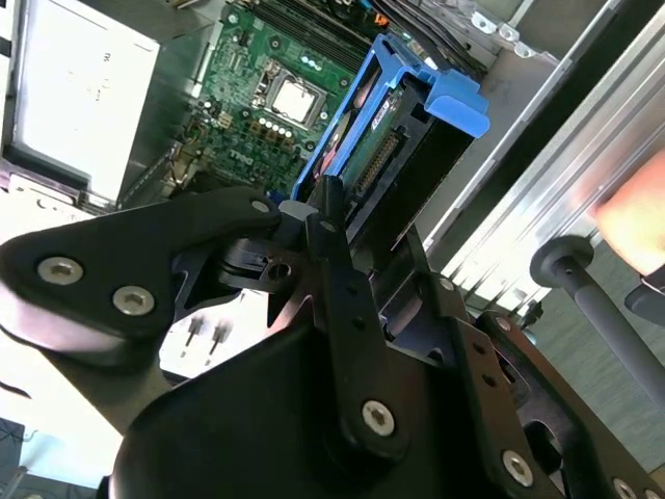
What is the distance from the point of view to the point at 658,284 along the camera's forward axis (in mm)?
452

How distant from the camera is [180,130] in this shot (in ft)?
1.422

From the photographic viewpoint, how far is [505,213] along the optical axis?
0.508 meters

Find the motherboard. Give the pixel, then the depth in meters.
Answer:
(261, 99), 0.412 meters

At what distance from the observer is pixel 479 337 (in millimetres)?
99

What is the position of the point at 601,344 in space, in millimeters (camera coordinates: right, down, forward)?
(1221, 441, 1845)

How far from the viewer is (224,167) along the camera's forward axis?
17.86 inches

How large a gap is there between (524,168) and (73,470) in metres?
2.543

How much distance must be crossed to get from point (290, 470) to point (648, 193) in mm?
523

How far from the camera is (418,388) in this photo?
0.275ft

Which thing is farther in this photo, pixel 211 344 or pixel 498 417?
pixel 211 344

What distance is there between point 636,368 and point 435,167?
478 mm

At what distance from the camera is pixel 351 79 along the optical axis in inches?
15.94

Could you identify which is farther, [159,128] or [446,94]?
[159,128]

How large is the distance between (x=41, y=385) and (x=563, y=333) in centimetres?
207.7

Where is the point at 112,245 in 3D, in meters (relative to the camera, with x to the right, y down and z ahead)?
(-0.041, 0.000, 0.077)

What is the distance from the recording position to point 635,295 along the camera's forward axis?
28.35 inches

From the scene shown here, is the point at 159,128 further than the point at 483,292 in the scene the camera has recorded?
No
